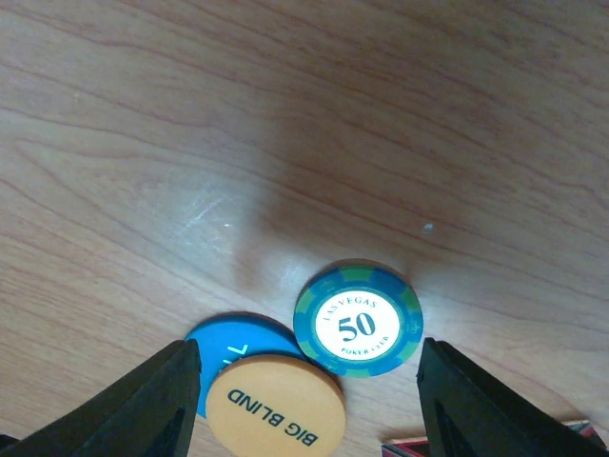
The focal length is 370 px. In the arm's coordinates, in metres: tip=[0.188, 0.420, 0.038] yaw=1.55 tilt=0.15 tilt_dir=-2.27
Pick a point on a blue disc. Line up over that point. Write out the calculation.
Blue disc: at (358, 316)
Where the gripper would land: (317, 314)
Offset right in the image: about 0.012 m
Offset up in the image: about 0.000 m
Image right, in the arm's axes = (cos(yaw), sin(yaw)) = (cos(1.55), sin(1.55)) = (0.021, 1.000)
Image up, in the arm's axes = (-sin(yaw), cos(yaw)) = (-1.000, 0.021)
Move = offset right * image right + offset up * image up = 0.012 * (0.021, 1.000) + 0.000 * (-1.000, 0.021) = (0.000, 0.012) m
Goal = tip + move = (0.188, 0.420) + (0.000, 0.012) = (0.188, 0.432) m
Length of the move = sqrt(0.000^2 + 0.012^2) = 0.012 m
Lined up already (within 0.02 m)? 0.012 < 0.02, so yes
